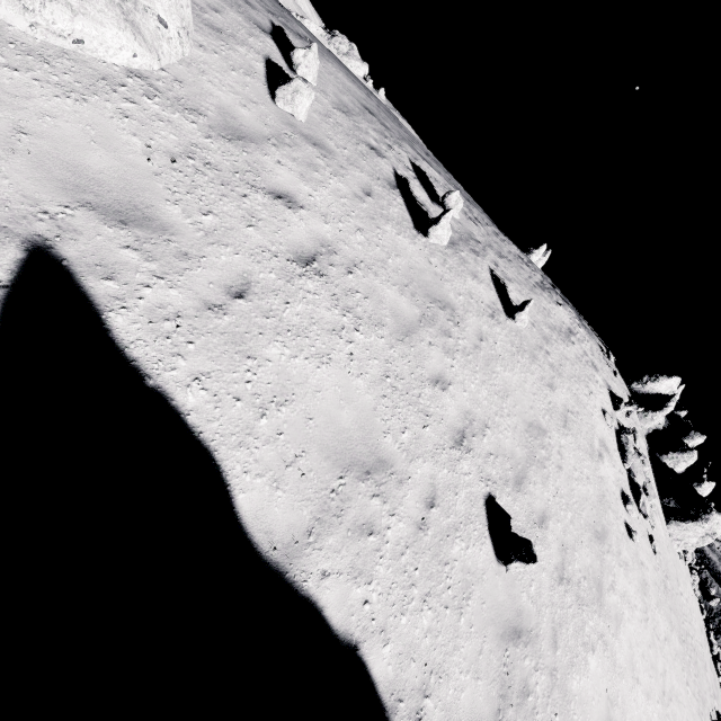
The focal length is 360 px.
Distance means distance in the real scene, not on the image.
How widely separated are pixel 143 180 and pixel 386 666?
631 centimetres

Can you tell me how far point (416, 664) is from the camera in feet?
14.6

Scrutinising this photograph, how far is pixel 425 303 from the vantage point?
741 cm

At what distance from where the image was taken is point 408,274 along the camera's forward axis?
24.2 ft

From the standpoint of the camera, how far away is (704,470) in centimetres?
2138

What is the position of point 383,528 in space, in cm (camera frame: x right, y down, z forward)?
(31, 223, 478)

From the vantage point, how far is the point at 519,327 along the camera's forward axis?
10.7 m

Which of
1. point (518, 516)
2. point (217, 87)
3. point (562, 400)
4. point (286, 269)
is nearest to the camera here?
point (286, 269)

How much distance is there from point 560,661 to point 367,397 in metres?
6.26

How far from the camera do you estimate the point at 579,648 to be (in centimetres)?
724

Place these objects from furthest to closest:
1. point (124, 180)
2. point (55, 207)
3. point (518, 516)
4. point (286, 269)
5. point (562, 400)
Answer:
point (562, 400) → point (518, 516) → point (286, 269) → point (124, 180) → point (55, 207)

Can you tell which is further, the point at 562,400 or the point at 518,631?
the point at 562,400

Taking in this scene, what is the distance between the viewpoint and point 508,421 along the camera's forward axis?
317 inches

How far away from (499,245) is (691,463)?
18.9 metres

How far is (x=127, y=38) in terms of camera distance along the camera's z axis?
4449 mm

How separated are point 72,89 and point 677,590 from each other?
25002 millimetres

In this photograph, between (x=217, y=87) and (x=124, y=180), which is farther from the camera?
(x=217, y=87)

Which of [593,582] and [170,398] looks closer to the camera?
[170,398]

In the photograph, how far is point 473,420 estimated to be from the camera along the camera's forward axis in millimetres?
7090

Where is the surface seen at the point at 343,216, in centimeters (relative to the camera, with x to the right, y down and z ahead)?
(-32, -263, 660)

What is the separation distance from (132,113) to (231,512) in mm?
4886

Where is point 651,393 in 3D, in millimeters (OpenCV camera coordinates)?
(17608, 2009, 21797)

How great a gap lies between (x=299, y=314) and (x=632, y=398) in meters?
25.0
